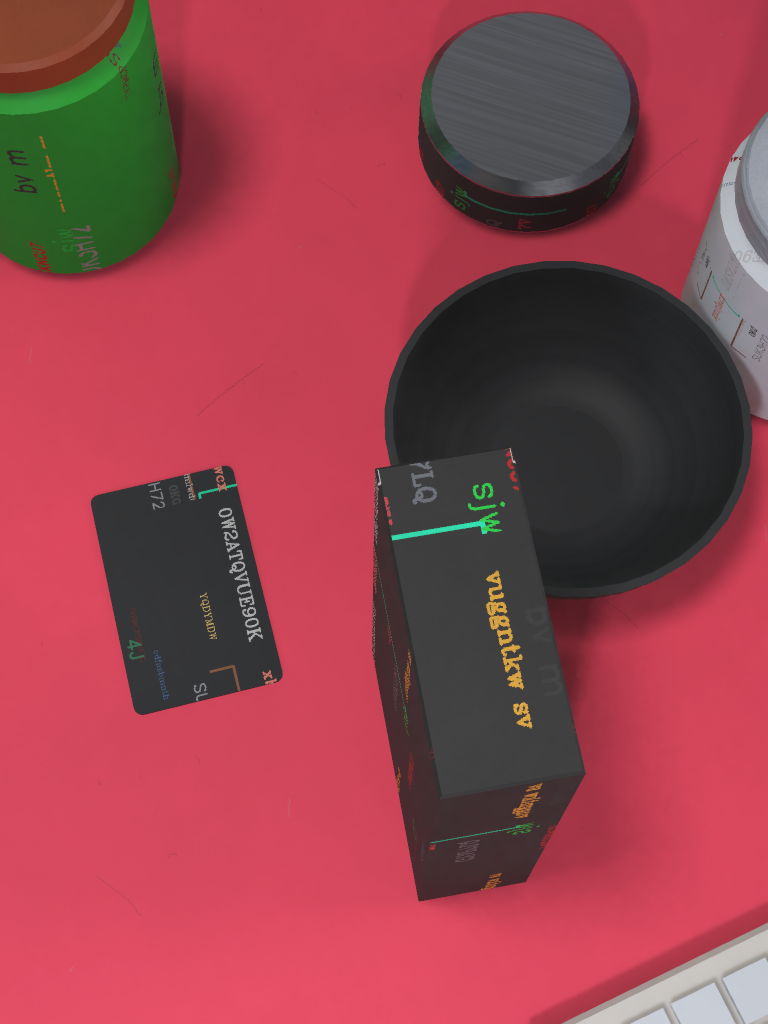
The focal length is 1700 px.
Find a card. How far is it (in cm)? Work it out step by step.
Pixel: (185, 590)
Edges: (159, 481), (210, 698)
Span in the image = √((210 - 159)² + (698 - 481)²) = 223 px
Real span ≈ 8.5 cm
Distance = focal length · real span / span in the image = 1700 · 8.5 / 223 = 64.8 cm
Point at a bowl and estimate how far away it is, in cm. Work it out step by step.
Pixel: (582, 416)
Edges: (441, 302), (714, 534)
Span in the image = √((714 - 441)² + (534 - 302)²) = 358 px
Real span ≈ 12.8 cm
Distance = focal length · real span / span in the image = 1700 · 12.8 / 358 = 60.8 cm
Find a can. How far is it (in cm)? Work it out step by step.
Pixel: (527, 121)
Edges: (500, 229), (551, 14)
Span in the image = √((551 - 500)² + (229 - 14)²) = 221 px
Real span ≈ 8.7 cm
Distance = focal length · real span / span in the image = 1700 · 8.7 / 221 = 66.9 cm
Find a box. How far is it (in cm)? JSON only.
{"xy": [468, 673], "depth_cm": 43.3}
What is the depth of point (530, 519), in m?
0.626
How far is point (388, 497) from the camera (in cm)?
45.0
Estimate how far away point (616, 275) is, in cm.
61.7
